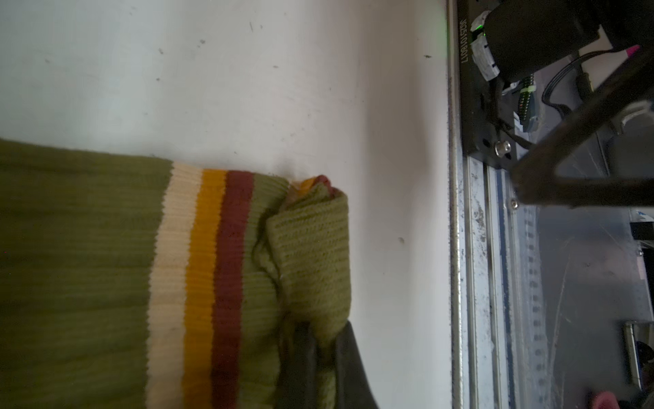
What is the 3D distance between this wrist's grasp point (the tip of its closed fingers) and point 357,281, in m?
0.037

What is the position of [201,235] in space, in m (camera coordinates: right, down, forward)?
(-0.046, 0.010, 0.083)

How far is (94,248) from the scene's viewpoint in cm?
6.9

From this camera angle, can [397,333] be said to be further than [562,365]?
No

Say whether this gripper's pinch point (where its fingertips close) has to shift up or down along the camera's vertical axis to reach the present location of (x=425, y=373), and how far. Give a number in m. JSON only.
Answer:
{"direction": "down", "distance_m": 0.047}

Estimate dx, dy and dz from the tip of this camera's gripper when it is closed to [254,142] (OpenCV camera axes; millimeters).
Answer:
(-33, -78, 12)

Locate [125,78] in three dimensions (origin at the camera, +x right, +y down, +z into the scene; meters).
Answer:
(-0.076, -0.044, 0.086)

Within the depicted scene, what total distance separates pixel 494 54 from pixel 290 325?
0.812 ft

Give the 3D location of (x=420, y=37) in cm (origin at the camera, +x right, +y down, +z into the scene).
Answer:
(7.5, -12.6, 18.5)

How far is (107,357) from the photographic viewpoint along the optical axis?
0.069m

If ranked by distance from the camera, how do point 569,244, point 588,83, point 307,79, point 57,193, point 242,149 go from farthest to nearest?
point 588,83 → point 569,244 → point 307,79 → point 242,149 → point 57,193

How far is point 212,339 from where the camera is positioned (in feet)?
0.268

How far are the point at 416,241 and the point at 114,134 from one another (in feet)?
0.524

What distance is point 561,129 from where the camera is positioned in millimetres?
87

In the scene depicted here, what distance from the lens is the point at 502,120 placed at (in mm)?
206

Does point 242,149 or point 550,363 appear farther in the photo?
point 550,363

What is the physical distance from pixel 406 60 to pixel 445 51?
0.192ft

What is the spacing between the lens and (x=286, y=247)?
0.089 meters

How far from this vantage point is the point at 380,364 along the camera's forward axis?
0.413 feet

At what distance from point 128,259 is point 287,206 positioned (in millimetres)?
55

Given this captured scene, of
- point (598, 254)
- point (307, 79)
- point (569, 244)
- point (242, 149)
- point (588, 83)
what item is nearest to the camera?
point (242, 149)

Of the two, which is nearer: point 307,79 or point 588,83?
point 307,79

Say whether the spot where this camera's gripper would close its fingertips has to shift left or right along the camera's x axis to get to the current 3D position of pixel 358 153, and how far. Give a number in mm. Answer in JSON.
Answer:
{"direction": "right", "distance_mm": 19}

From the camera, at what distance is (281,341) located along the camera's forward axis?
9.2 centimetres

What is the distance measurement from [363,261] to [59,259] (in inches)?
4.62

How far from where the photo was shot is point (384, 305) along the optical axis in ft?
0.433

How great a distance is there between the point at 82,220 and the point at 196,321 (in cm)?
4.6
